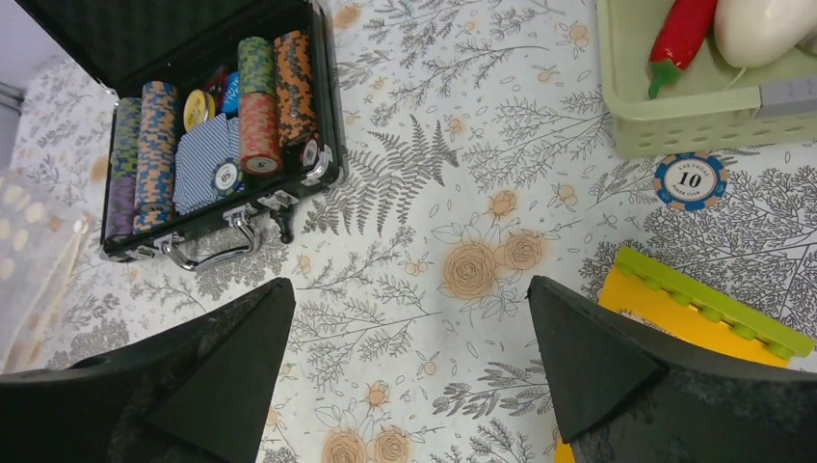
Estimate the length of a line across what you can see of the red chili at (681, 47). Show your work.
Actual span: about 2.6 cm
Edges: (657, 36), (695, 54)
Span in pixels = sqrt((695 - 657)^2 + (54 - 36)^2) = 42 px
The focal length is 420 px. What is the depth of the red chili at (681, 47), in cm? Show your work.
Depth = focal length * actual span / span in pixels = 420 * 2.6 / 42 = 26.0 cm
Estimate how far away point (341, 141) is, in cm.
39.2
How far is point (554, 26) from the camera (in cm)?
33.1
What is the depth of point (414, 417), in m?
0.301
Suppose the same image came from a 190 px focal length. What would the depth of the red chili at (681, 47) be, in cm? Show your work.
Depth = focal length * actual span / span in pixels = 190 * 2.6 / 42 = 11.8 cm
